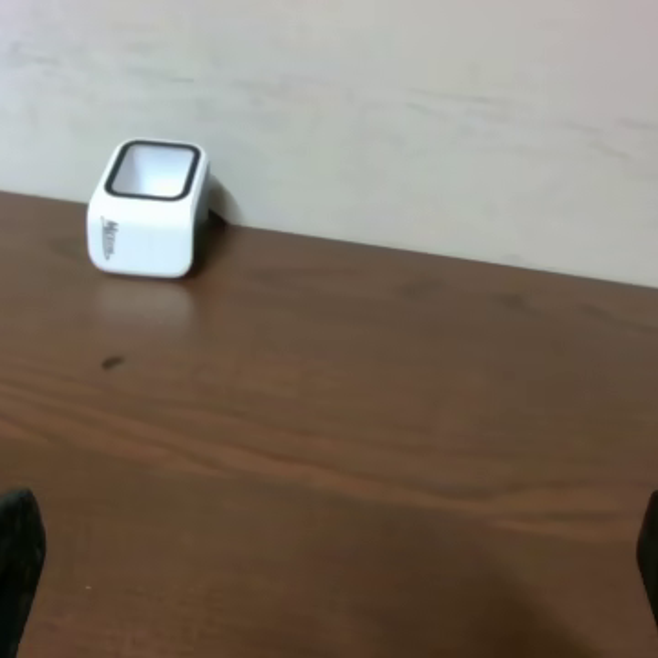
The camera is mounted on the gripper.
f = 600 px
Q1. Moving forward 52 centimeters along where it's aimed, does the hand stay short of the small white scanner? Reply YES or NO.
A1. NO

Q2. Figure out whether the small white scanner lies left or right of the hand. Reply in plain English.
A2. The side of the gripper that the small white scanner is on is the left.

